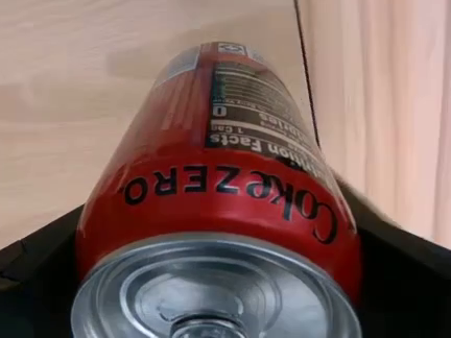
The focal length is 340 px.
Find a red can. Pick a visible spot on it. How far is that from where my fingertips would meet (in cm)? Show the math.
Where the fingertips would meet: at (214, 209), depth ≈ 10.9 cm
Red can: at (217, 213), depth ≈ 6.4 cm
Ahead = object depth − fingertip depth = 6.4 − 10.9 = -4.5 cm
Right of the fingertips ≈ -0.4 cm
Down from the fingertips ≈ -0.7 cm
Straight-line distance = √(ahead² + right² + down²) = √((-4.5)² + (-0.4)² + (-0.7)²) = 4.6 cm
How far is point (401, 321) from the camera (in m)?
0.07
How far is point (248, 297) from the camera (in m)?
0.07
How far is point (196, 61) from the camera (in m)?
0.13
